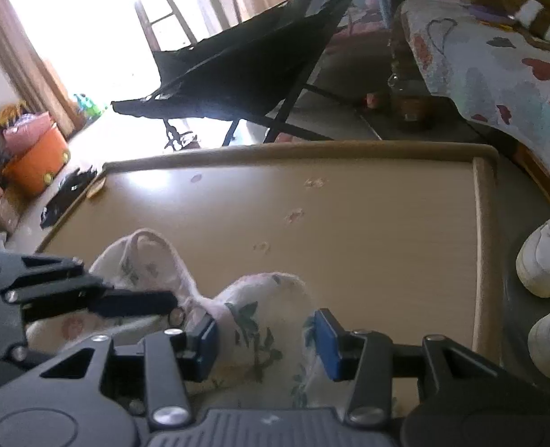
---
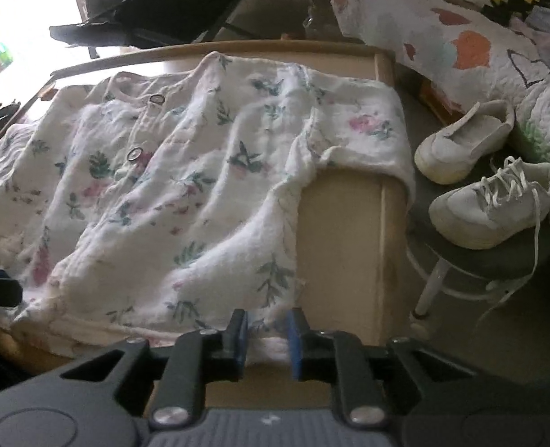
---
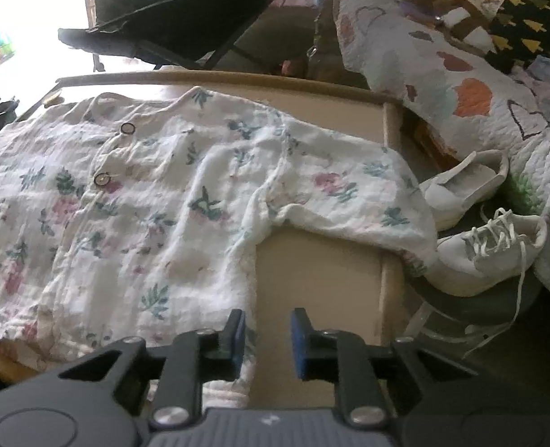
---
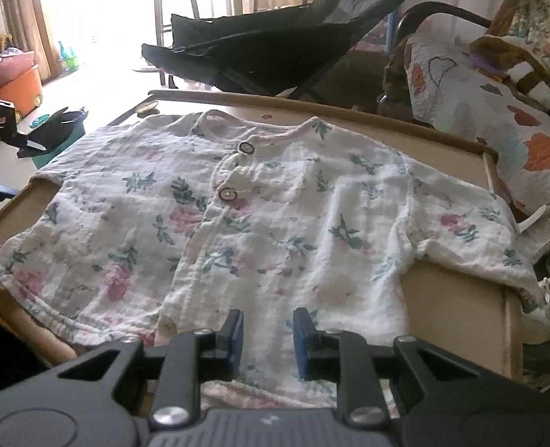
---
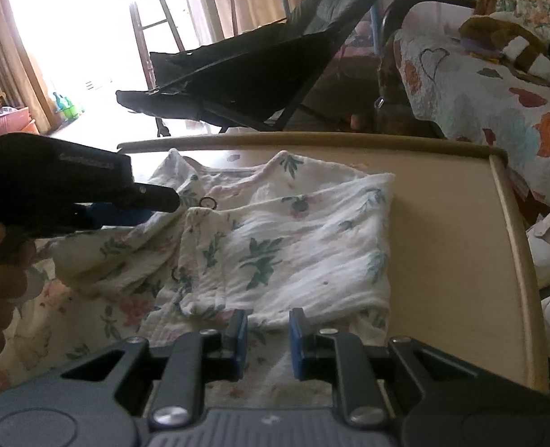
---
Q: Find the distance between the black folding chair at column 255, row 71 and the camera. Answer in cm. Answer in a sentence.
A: The black folding chair at column 255, row 71 has a depth from the camera of 71.1 centimeters.
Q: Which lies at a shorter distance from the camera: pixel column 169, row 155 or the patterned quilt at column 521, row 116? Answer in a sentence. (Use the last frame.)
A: Comparing how far pixel column 169, row 155 and the patterned quilt at column 521, row 116 are from the camera, the nearer is pixel column 169, row 155.
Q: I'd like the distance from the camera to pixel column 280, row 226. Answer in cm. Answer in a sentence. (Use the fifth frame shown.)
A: Pixel column 280, row 226 is at a depth of 23.9 centimeters.
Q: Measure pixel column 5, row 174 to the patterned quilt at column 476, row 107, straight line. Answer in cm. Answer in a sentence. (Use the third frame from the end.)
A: Measured point to point, pixel column 5, row 174 and the patterned quilt at column 476, row 107 are 74.1 centimeters apart.
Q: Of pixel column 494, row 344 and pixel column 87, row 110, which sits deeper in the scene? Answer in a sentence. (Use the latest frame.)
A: Of pixel column 494, row 344 and pixel column 87, row 110, the camera is farther from pixel column 87, row 110.
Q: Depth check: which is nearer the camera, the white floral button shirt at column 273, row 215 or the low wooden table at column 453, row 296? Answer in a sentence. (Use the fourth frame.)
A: Of the white floral button shirt at column 273, row 215 and the low wooden table at column 453, row 296, the camera is closer to the low wooden table.
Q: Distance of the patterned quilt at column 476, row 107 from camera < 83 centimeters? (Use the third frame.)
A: Yes.
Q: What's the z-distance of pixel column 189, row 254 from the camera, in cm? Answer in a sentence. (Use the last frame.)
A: The distance between the lens and pixel column 189, row 254 is 23.1 centimeters.
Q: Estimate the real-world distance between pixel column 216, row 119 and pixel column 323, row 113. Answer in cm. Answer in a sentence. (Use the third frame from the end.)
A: Pixel column 216, row 119 and pixel column 323, row 113 are 10.8 centimeters apart.
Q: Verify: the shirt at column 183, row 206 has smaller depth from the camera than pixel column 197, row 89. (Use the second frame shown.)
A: Yes.
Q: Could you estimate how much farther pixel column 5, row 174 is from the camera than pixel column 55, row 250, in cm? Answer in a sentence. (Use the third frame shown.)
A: From the camera, pixel column 5, row 174 is more distant than pixel column 55, row 250 by 5.3 centimeters.
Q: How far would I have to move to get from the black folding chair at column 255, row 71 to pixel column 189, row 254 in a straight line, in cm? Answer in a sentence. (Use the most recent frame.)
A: As the crow flies, the black folding chair at column 255, row 71 to pixel column 189, row 254 is 60.6 centimeters.
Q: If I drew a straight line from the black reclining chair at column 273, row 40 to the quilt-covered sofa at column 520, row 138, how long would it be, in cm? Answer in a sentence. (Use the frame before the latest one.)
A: In the real scene, the black reclining chair at column 273, row 40 and the quilt-covered sofa at column 520, row 138 are separated by 60.5 centimeters, point to point.
